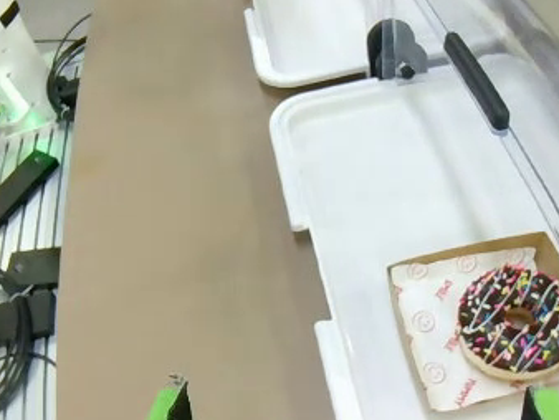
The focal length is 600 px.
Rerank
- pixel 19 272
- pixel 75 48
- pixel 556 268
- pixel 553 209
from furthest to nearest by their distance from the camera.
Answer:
pixel 75 48 > pixel 19 272 > pixel 556 268 > pixel 553 209

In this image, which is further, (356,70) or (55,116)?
(55,116)

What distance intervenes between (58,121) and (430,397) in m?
0.803

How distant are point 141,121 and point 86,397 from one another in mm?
348

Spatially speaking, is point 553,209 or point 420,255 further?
point 420,255

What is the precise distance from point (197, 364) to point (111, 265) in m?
0.149

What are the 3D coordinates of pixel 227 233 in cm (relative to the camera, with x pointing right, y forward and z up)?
(-5.0, 57.5, -2.3)

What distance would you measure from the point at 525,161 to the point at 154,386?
0.343m

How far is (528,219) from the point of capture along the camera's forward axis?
1.677 feet

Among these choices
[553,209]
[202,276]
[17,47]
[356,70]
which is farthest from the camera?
[17,47]

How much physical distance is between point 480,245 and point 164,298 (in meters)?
0.284

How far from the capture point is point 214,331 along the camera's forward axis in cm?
50.9

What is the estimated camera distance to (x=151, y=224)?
0.602 meters

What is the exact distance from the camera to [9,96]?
3.150 ft

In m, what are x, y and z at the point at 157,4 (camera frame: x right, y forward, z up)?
(-0.193, 0.893, 0.322)

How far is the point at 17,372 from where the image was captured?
0.675 metres

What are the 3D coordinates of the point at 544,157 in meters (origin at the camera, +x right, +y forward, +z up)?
(0.153, 0.324, 0.032)

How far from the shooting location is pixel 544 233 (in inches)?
18.43

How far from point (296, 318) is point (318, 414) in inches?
3.49

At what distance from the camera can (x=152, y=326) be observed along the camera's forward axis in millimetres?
523

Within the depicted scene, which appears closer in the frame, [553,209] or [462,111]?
[553,209]

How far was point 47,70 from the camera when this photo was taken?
1020 mm

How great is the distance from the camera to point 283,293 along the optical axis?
520mm
